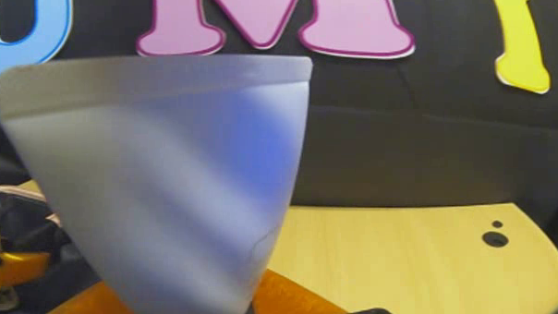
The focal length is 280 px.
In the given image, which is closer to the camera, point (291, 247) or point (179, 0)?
point (179, 0)

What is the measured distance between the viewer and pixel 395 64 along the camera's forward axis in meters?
0.353

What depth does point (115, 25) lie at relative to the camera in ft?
1.004

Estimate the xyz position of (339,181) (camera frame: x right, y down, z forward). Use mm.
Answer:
(102, 44, 453)

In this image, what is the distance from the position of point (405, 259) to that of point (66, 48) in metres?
0.631

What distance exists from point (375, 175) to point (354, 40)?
0.240 m

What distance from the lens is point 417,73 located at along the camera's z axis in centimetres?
36.0

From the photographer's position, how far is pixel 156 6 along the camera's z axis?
299 mm

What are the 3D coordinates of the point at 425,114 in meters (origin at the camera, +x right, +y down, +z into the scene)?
(0.248, -0.076, 0.393)

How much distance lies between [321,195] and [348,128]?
0.454 ft

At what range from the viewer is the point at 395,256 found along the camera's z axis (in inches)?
13.97

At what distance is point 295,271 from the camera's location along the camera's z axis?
12.86 inches

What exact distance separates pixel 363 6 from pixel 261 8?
0.145 meters

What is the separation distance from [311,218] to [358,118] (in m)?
0.195

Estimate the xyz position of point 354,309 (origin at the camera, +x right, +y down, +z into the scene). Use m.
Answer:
(0.103, 0.188, 0.260)

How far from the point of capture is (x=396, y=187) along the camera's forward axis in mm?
460

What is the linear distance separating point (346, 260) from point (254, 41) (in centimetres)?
34.8

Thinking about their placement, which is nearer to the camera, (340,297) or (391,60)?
(340,297)

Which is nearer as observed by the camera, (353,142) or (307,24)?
(307,24)

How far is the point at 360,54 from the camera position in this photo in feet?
1.138

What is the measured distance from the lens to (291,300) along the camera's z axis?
10.0 cm
